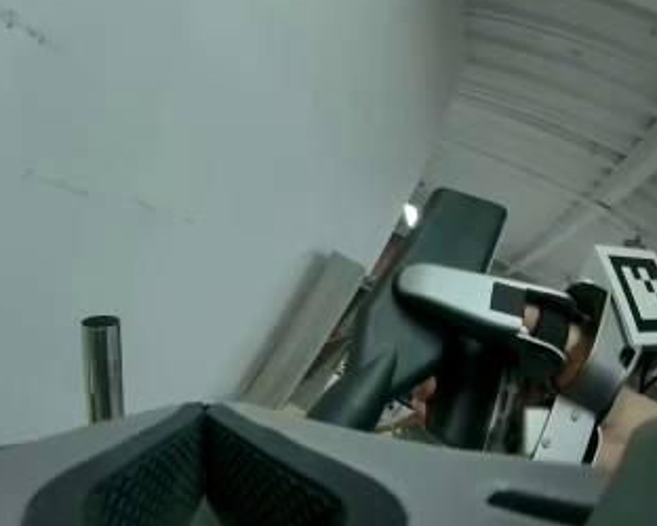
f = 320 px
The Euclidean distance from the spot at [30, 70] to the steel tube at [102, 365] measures 32.5 cm.
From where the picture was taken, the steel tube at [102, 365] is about 18.8 cm away.
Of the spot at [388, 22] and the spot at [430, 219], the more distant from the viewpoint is the spot at [388, 22].
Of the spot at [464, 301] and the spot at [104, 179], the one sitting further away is the spot at [104, 179].
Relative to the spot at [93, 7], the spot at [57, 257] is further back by 9.4 cm.
